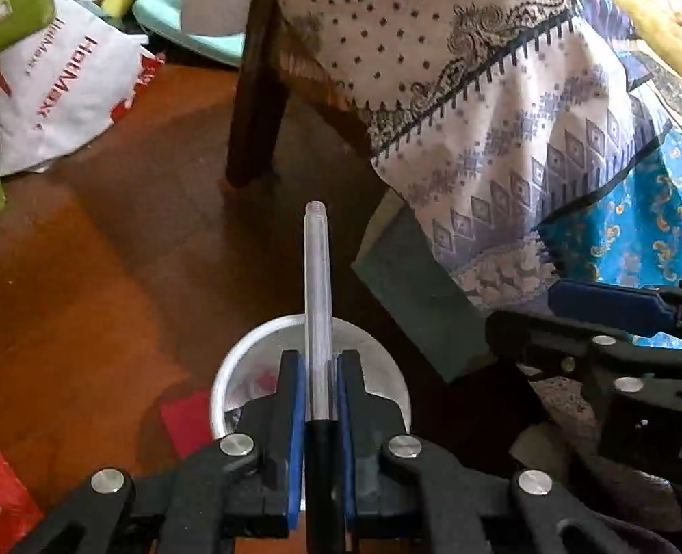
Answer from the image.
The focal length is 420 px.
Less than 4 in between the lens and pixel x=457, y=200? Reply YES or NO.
NO
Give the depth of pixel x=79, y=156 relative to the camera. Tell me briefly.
From where the picture was taken, pixel x=79, y=156 is about 23.2 in away.
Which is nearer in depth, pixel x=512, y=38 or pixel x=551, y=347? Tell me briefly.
Comparing pixel x=512, y=38 with pixel x=551, y=347, the nearer to the camera is pixel x=551, y=347.
